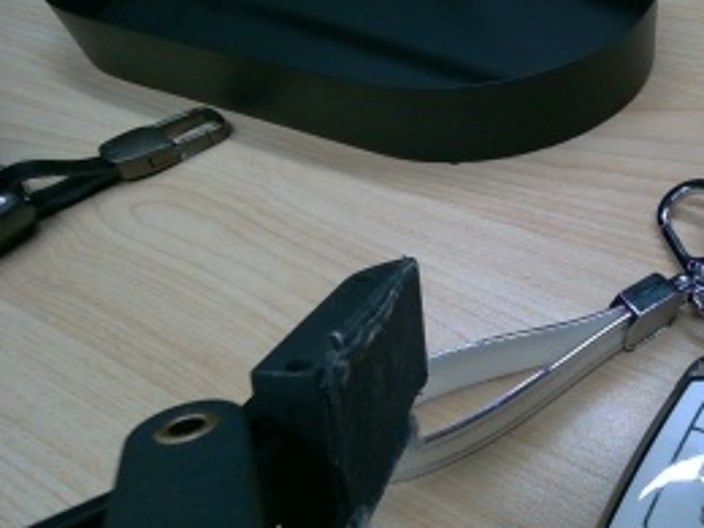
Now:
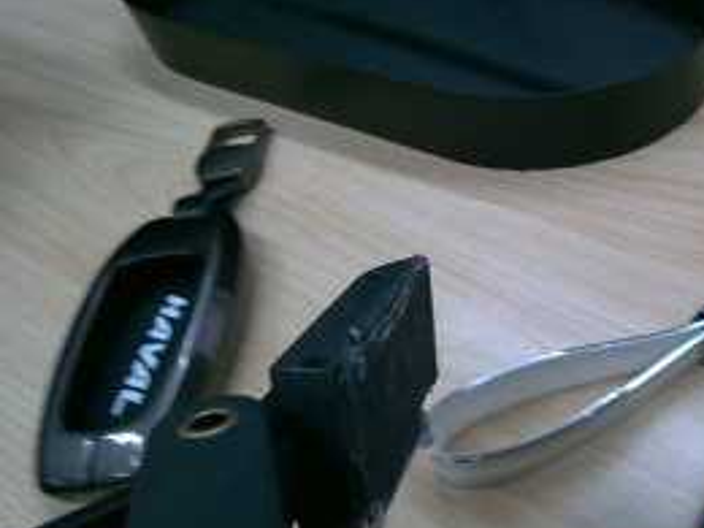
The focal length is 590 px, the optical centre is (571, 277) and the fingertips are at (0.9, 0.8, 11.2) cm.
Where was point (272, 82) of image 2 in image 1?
[206, 82]
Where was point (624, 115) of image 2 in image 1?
[559, 103]
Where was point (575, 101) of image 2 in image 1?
[510, 91]
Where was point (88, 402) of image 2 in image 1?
out of view
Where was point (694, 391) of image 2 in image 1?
[614, 377]
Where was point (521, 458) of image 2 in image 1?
[437, 451]
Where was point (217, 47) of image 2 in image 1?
[144, 47]
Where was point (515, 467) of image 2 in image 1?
[432, 459]
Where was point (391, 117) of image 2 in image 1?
[321, 113]
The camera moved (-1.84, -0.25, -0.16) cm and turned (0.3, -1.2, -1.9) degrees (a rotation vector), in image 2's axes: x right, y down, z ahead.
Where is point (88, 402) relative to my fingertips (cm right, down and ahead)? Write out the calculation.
Same point in image 1: out of view, so can't triangulate
Depth ≈ 14.6 cm
Right of the camera = (x - centre x) · depth / focal length = (88 - 571) · 14.6 / 590 = -12.0 cm
Down from the camera = (y - centre y) · depth / focal length = (402 - 277) · 14.6 / 590 = 3.1 cm
Offset = (right, down, depth) - fingertips = (-12.0, 3.1, 14.6) - (0.9, 0.8, 11.2) = (-12.9, 2.3, 3.4) cm
Between the fingers? no
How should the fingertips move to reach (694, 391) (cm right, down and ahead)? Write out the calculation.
Same point in image 1: (614, 377)
Lens distortion: small
Corrected for the turn = (614, 377) rotated by (-0.3, 1.2, 1.9) degrees = (623, 382)
Shift in x = 623 - 694 = -71 px
Pixels from centre = 623 - 571 = 52 px
Depth = (focal length · move right - pixels from centre · move ahead) / shift = (590 · (-1.84) - 52 · (-0.16)) / (-71) = (-1085.6 - (-8.32)) / (-71) = -1077.28 / (-71) = 15.2 cm
Right of the camera = (x - centre x) · depth / focal length = (694 - 571) · 15.2 / 590 = 3.2 cm
Down from the camera = (y - centre y) · depth / focal length = (391 - 277) · 15.2 / 590 = 2.9 cm
Offset = (right, down, depth) - fingertips = (3.2, 2.9, 15.2) - (0.9, 0.8, 11.2) = (2.3, 2.1, 4.0) cm
Between the fingers? no
